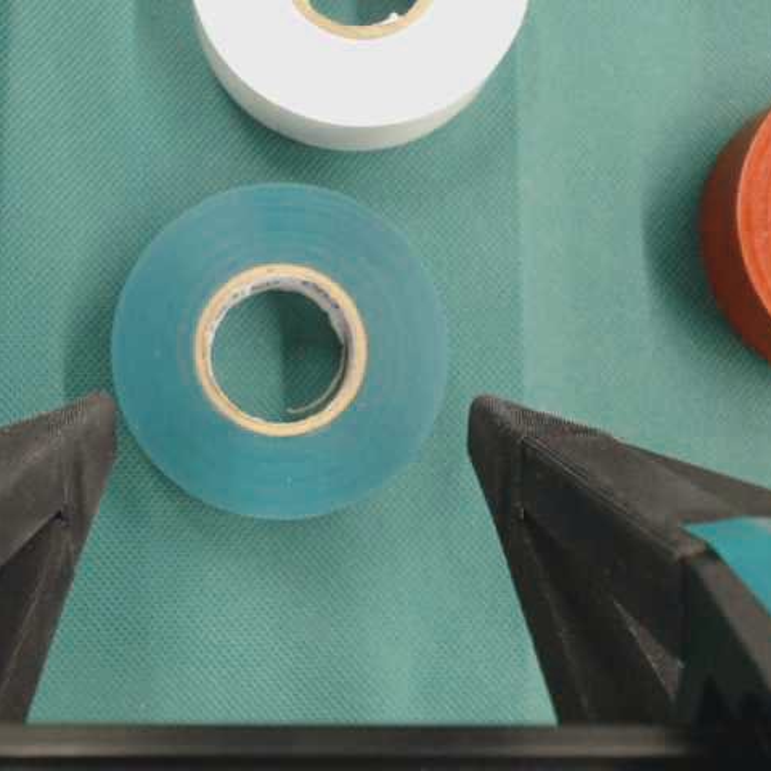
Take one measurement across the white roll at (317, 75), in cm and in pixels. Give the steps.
Actual size ≈ 6.1 cm
Edges: (216, 75), (490, 75)
Size in the image = 490 - 216 = 274 px
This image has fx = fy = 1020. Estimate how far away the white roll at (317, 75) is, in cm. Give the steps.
Distance = focal length · actual size / size in the image = 1020 · 6.1 / 274 = 22.7 cm
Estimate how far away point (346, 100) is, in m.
0.222
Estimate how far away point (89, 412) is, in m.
0.153
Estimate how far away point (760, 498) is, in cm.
11.0
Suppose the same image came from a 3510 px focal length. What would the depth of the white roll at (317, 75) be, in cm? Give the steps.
Distance = focal length · actual size / size in the image = 3510 · 6.1 / 274 = 78.1 cm
